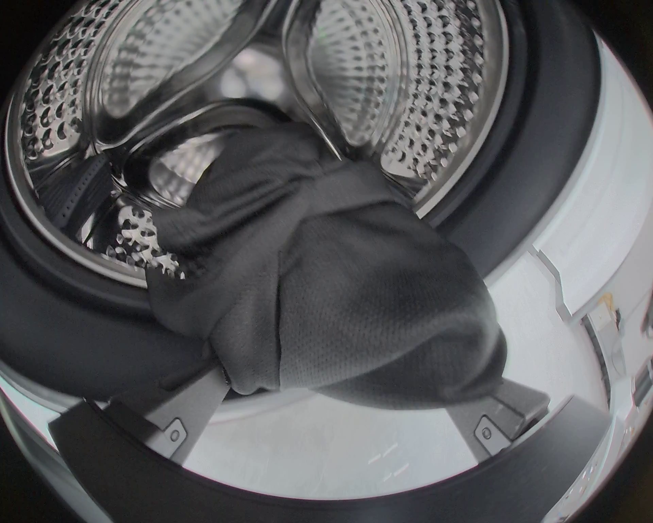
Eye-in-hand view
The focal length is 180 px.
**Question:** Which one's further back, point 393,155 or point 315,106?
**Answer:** point 393,155

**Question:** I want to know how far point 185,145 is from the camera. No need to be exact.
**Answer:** 0.17 meters

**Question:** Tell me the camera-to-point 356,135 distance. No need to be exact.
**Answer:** 0.28 meters

